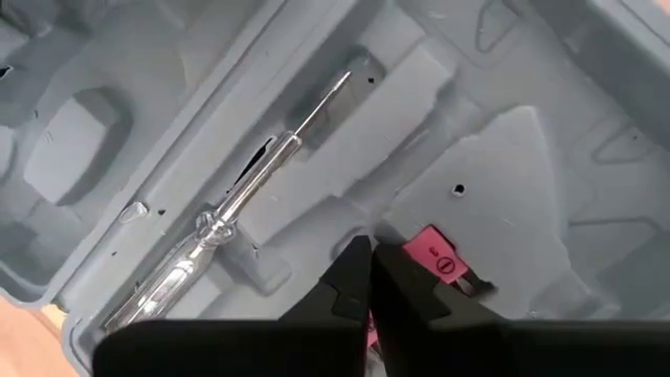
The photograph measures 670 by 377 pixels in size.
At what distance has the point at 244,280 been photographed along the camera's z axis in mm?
107

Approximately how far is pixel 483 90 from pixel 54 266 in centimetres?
15.0

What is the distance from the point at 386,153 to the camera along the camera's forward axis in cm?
9.2

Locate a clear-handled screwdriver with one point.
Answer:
[242,198]

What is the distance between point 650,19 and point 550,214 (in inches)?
1.86

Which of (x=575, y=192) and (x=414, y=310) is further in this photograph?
(x=575, y=192)

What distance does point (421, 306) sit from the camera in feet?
0.205

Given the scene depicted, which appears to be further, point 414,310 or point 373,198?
point 373,198

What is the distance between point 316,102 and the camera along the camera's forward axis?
95mm

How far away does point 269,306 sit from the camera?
107mm

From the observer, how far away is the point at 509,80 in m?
0.087

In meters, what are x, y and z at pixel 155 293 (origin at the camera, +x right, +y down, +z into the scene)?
(-0.058, 0.033, 0.108)

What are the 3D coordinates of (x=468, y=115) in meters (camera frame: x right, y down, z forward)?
(0.035, -0.020, 0.090)

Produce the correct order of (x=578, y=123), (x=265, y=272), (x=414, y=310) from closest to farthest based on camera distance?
(x=414, y=310) → (x=578, y=123) → (x=265, y=272)

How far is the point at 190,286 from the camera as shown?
4.28 inches

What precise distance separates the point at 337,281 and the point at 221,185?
0.049 meters

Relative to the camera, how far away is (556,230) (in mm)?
90

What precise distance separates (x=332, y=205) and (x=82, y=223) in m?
0.087
